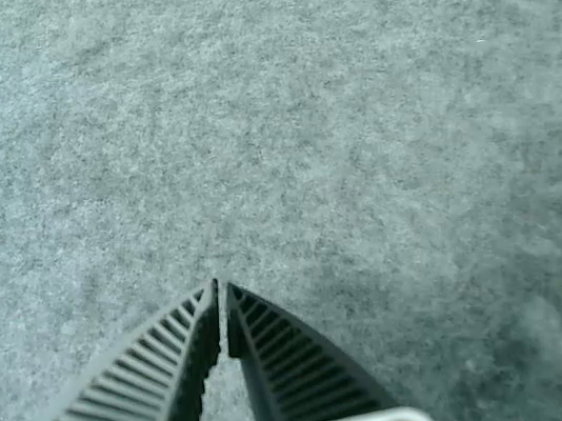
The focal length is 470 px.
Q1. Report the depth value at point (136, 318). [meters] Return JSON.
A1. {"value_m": 0.184}

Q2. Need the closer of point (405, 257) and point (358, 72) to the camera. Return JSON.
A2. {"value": "point (405, 257)"}

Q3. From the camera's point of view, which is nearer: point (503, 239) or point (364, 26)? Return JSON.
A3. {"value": "point (503, 239)"}

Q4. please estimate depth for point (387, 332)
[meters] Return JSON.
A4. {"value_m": 0.161}

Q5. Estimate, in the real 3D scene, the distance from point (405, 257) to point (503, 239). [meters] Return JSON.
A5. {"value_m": 0.033}

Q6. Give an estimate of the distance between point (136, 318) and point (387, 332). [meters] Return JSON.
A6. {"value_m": 0.095}

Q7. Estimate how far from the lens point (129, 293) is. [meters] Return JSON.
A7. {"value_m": 0.189}

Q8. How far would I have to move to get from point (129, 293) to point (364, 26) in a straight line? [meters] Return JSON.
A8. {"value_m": 0.154}

